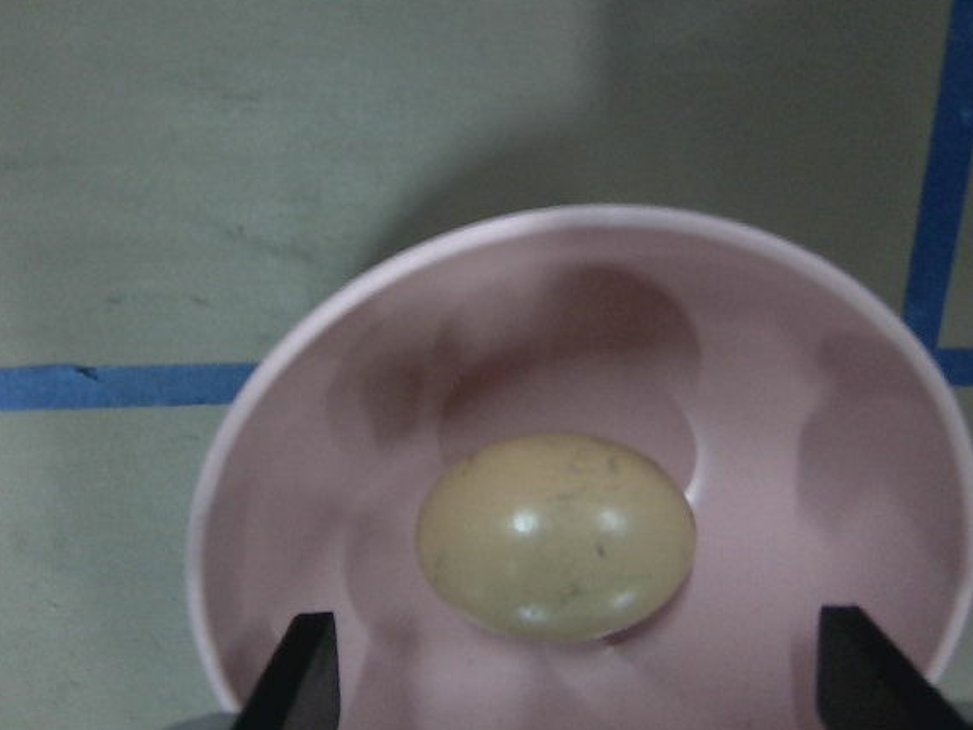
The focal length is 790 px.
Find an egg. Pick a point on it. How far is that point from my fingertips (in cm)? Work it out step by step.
Where the fingertips would meet: pixel (570, 627), depth ≈ 16.0 cm
Egg: pixel (557, 536), depth ≈ 13.8 cm
Forward = object depth - fingertip depth = 13.8 - 16.0 = -2.2 cm
Right of the fingertips ≈ -0.4 cm
Down from the fingertips ≈ -2.4 cm
Straight-line distance = √(forward² + right² + down²) = √((-2.2)² + (-0.4)² + (-2.4)²) = 3.3 cm
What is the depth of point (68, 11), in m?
0.154
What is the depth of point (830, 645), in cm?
13.9
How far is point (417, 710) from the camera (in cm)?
17.4
